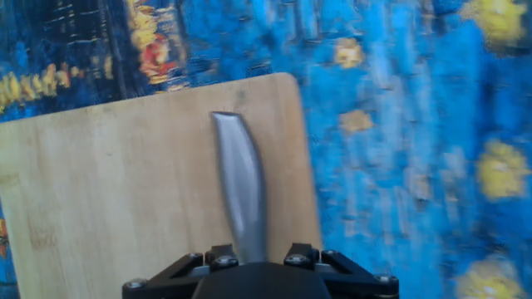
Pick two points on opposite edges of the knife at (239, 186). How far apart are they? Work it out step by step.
Real size: about 2.9 cm
Opposite edges: (223, 189), (264, 182)
Size in pixels = sqrt((264 - 223)^2 + (189 - 182)^2) = 42 px
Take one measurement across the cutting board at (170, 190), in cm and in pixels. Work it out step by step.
Real size: about 23.1 cm
Opposite edges: (6, 220), (308, 166)
Size in pixels = sqrt((308 - 6)^2 + (220 - 166)^2) = 307 px
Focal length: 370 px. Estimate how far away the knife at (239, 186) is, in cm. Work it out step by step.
Depth = focal length * real size / size in pixels = 370 * 2.9 / 42 = 25.5 cm
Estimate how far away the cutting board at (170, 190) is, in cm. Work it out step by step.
Depth = focal length * real size / size in pixels = 370 * 23.1 / 307 = 27.8 cm
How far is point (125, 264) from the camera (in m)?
0.284
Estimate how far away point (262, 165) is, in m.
0.272
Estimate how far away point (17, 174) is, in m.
0.282
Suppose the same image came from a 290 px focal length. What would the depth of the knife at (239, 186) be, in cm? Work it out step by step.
Depth = focal length * real size / size in pixels = 290 * 2.9 / 42 = 20.0 cm
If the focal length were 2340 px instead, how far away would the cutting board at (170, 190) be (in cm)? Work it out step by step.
Depth = focal length * real size / size in pixels = 2340 * 23.1 / 307 = 176.1 cm
